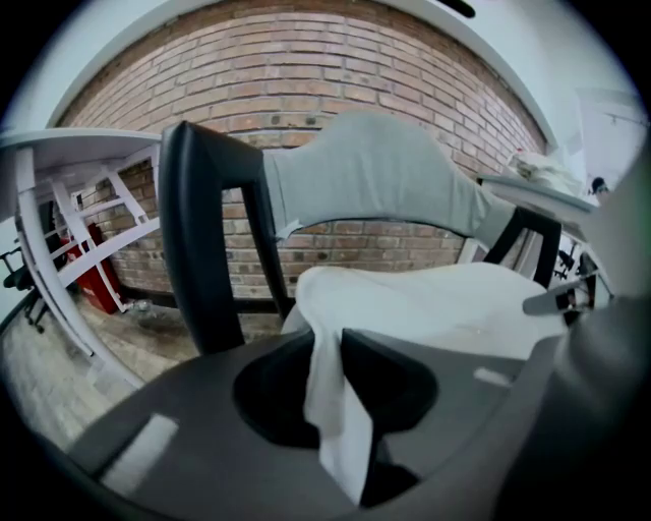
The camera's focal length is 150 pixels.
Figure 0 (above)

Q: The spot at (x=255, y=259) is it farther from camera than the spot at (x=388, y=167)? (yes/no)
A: Yes.
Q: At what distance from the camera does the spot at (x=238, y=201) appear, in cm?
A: 46.7 cm.
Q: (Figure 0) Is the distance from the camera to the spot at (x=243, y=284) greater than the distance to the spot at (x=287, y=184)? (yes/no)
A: Yes.
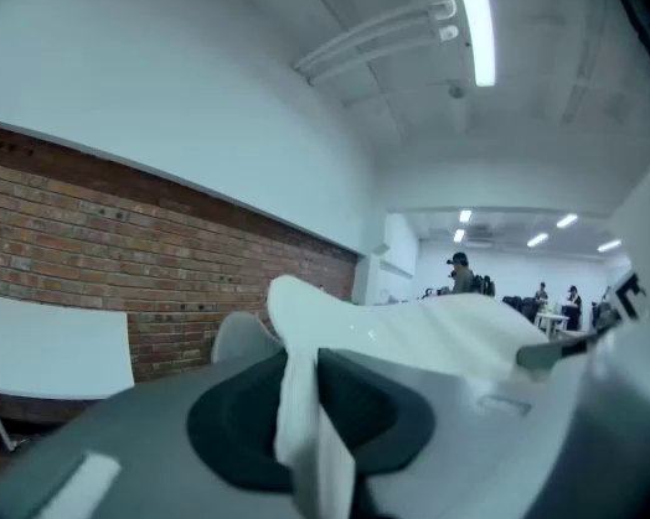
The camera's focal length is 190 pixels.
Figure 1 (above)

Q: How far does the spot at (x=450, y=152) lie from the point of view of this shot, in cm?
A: 222.7 cm.
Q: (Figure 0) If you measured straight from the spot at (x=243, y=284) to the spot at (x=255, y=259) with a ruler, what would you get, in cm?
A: 14.5 cm.
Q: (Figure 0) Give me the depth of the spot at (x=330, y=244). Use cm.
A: 59.0 cm.
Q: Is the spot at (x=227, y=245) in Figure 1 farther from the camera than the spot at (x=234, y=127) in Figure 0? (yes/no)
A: Yes.
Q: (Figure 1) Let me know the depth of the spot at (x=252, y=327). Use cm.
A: 101.4 cm.
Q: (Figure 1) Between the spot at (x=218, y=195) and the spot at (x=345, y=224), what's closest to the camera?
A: The spot at (x=218, y=195).
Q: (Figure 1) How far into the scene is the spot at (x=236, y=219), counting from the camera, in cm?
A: 107.8 cm.
